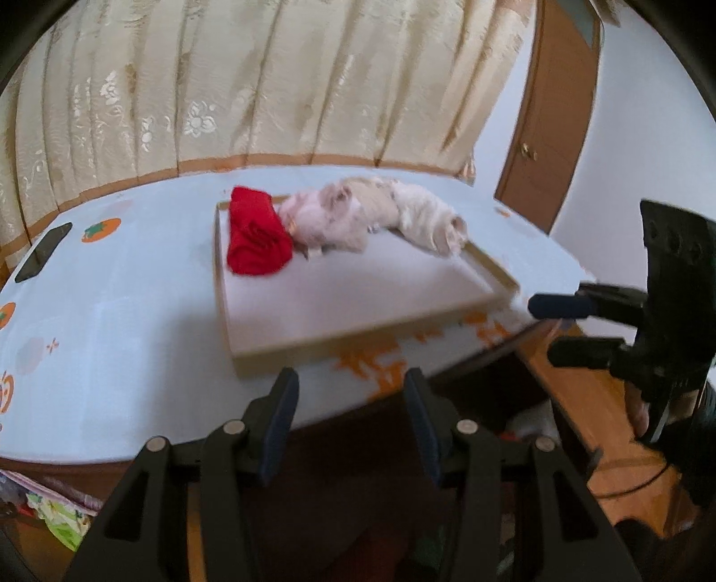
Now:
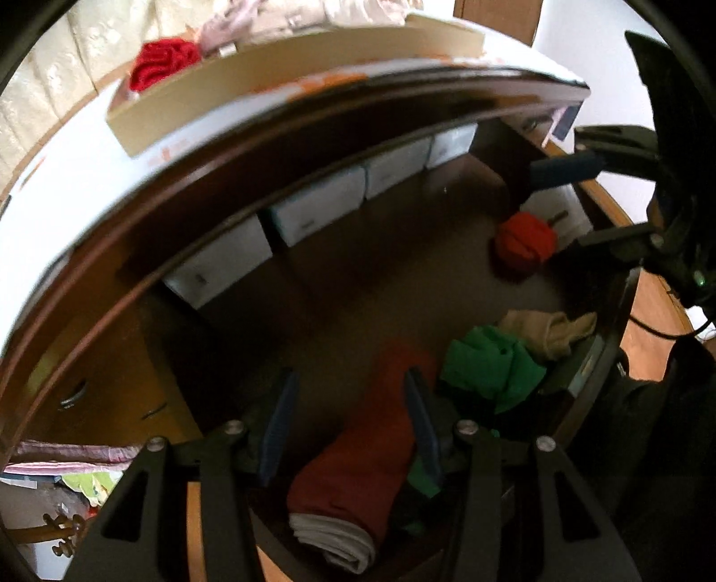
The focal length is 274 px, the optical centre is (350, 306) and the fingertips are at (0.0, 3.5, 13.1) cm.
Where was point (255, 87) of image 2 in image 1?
[341, 353]
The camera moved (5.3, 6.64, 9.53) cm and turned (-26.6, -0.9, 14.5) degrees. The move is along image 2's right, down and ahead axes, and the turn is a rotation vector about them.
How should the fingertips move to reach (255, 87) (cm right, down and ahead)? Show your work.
Same point in image 1: (341, 353)
Lens distortion: too large to triangulate
Depth by eye ≈ 11.1 cm
Right of the camera ≈ -5.4 cm
Down from the camera ≈ -12.4 cm
From the fingertips = (right, down, depth) - fingertips = (-5.4, -12.4, 11.1) - (0.0, 3.5, 13.1) = (-5.4, -15.9, -2.0) cm
If I closed now, would that point be between the fingertips? no
